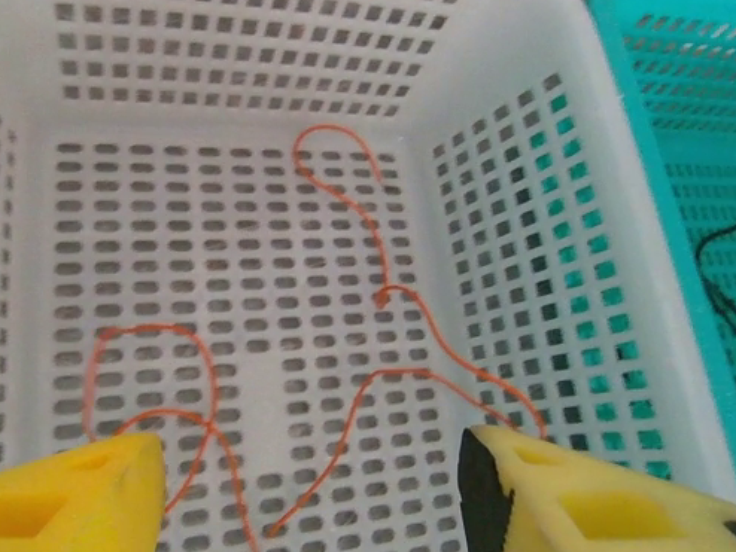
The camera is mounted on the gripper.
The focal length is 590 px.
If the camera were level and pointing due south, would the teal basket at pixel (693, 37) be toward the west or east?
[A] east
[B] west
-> B
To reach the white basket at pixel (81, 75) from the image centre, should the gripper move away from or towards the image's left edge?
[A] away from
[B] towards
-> B
